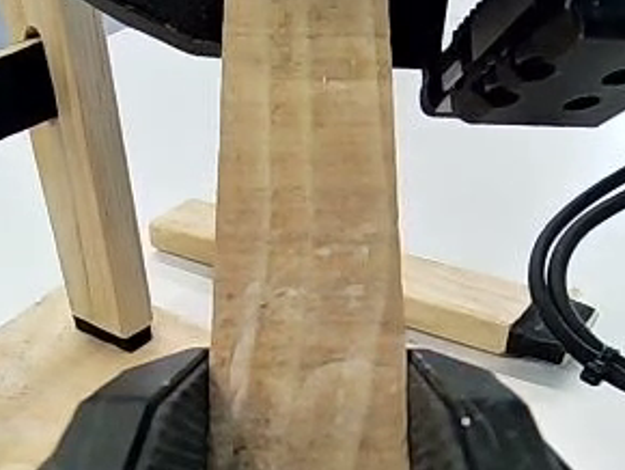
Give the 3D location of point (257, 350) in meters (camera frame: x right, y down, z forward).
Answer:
(-0.008, 0.017, 0.096)

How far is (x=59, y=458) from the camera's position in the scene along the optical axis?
0.217 ft

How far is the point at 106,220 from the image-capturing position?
257 millimetres

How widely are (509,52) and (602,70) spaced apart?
0.051 feet

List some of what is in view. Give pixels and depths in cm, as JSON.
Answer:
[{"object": "leg", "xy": [304, 216], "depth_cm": 10.5}]

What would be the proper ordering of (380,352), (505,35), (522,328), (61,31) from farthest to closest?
(522,328) > (61,31) > (505,35) > (380,352)

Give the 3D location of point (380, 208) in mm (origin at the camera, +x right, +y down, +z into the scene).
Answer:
(11, -4, 107)

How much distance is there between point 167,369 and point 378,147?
1.99 inches

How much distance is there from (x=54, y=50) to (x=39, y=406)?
132 mm

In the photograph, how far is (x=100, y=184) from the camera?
9.91 inches

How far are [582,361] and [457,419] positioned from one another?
0.12 m

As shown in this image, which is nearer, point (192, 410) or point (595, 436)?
point (192, 410)

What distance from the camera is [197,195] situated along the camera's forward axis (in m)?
0.45

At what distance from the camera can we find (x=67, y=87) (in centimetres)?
23.9

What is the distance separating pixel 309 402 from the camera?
0.09 metres

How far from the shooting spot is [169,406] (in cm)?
7.7

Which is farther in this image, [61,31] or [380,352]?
[61,31]

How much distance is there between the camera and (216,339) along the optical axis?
0.319 feet
